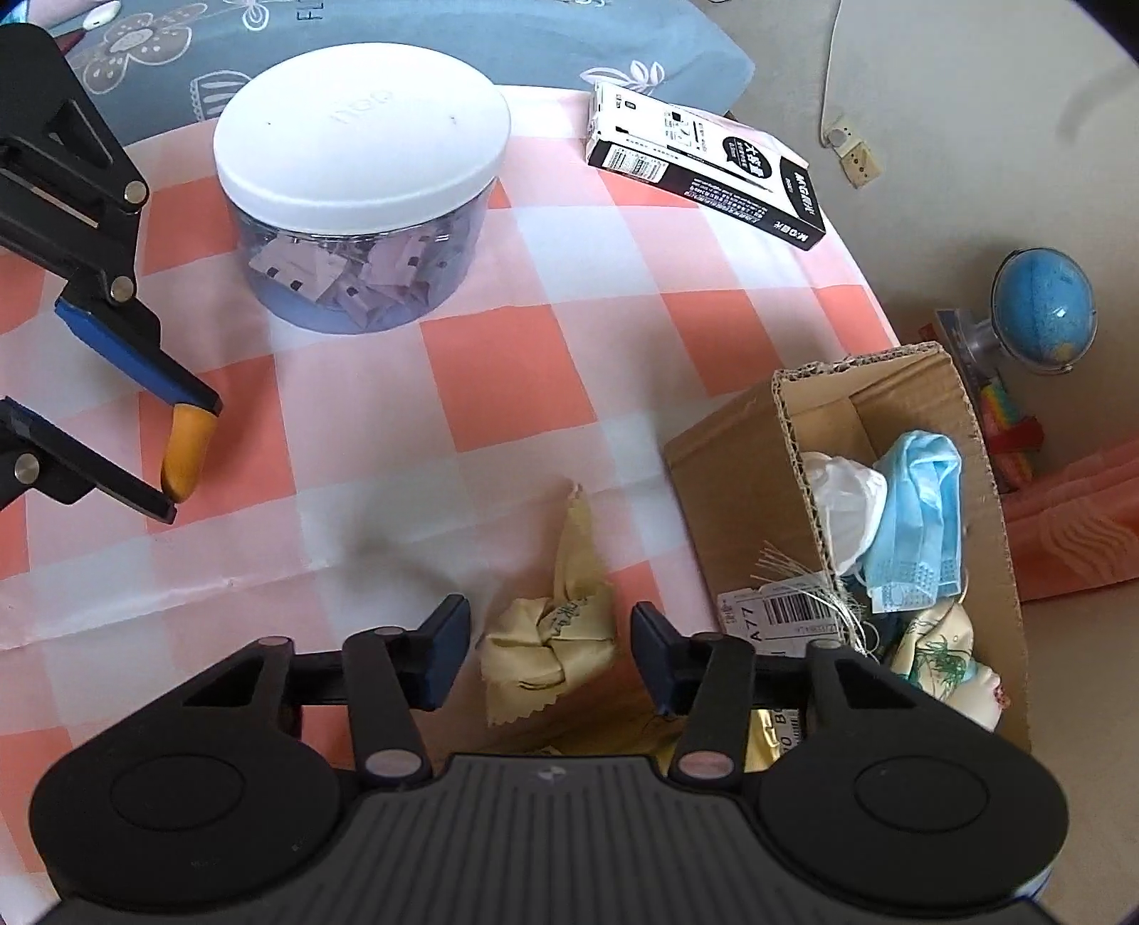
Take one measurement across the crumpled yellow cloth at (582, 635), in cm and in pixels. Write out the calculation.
Actual size: about 3.2 cm
Edges: (525, 599), (614, 656)
Size in the image = sqrt((614 - 525)^2 + (656 - 599)^2) = 106 px
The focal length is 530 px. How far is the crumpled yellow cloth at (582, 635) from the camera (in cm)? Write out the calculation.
Distance from the camera = focal length * actual size / size in the image = 530 * 3.2 / 106 = 16.0 cm
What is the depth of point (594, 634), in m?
0.151
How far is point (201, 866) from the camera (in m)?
0.032
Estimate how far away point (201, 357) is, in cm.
16.0
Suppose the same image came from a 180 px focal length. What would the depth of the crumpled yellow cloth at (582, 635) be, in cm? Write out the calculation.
Distance from the camera = focal length * actual size / size in the image = 180 * 3.2 / 106 = 5.4 cm
